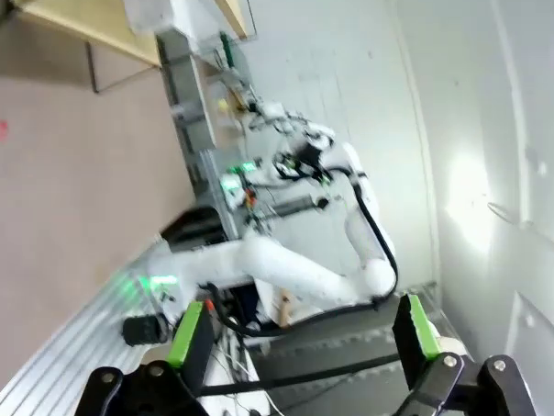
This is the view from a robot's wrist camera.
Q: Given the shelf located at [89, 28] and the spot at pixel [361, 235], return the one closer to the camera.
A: the shelf located at [89, 28]
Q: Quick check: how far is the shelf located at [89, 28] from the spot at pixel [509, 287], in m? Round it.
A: 2.81 m
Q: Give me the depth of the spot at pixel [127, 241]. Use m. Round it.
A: 0.64 m
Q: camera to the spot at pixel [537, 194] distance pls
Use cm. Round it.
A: 164 cm
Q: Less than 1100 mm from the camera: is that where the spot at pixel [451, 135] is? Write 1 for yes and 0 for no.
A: 0
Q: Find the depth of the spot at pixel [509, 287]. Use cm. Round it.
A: 207 cm
